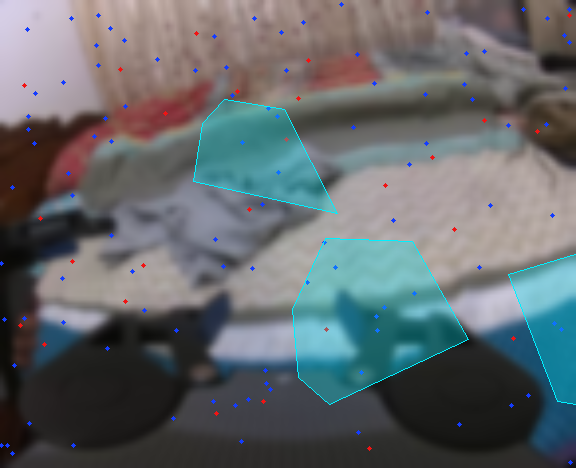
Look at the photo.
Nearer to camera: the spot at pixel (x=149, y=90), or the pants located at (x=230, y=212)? the pants located at (x=230, y=212)
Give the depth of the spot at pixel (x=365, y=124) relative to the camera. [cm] 55.7 cm
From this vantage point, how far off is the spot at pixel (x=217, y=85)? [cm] 95.8 cm
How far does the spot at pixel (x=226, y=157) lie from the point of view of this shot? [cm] 65.9 cm
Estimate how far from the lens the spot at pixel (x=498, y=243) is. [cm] 22.1 cm
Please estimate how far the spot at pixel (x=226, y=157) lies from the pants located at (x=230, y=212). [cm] 35.5 cm
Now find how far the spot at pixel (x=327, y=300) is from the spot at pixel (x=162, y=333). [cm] 19.7 cm
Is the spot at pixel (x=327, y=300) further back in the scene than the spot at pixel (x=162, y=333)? yes
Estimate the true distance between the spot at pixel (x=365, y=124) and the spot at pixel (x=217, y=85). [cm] 70.2 cm
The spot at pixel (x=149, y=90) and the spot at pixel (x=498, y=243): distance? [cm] 160.8 cm
